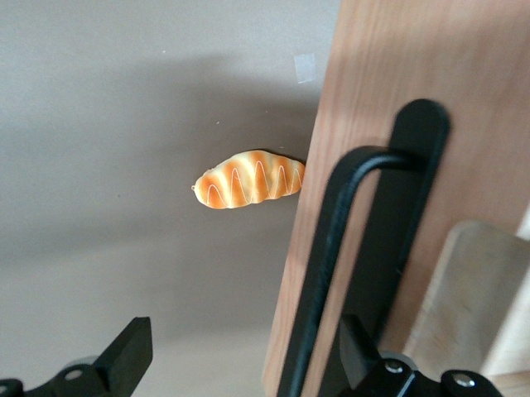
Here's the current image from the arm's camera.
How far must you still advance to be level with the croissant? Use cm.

20.1 centimeters

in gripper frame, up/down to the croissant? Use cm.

4.8 centimeters up

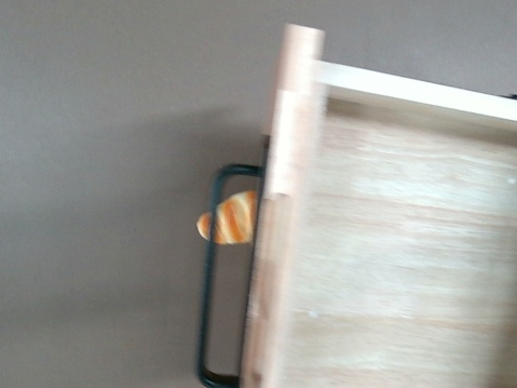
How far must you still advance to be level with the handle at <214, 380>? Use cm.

14.1 centimeters

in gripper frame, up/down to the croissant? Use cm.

4.1 centimeters up

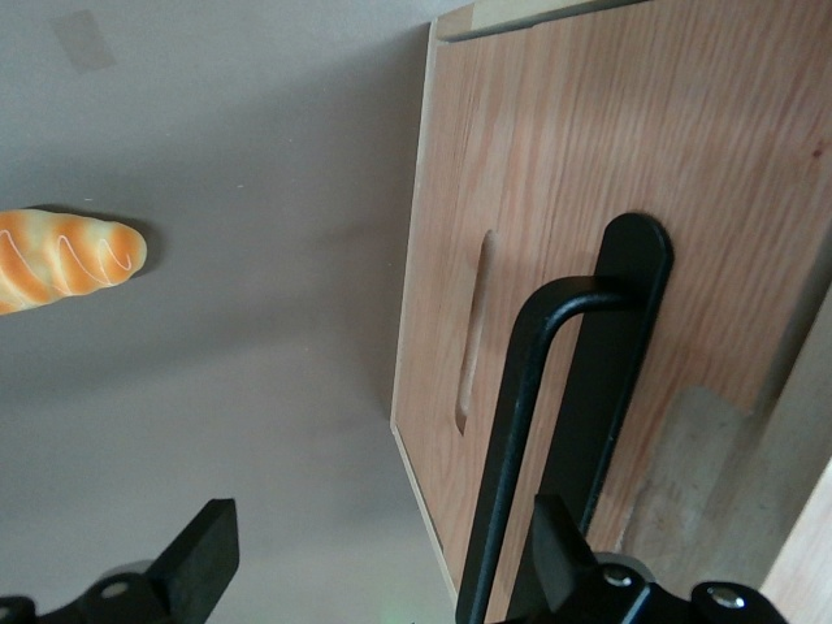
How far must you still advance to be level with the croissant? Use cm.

16.6 centimeters

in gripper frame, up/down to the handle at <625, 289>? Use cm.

6.3 centimeters up

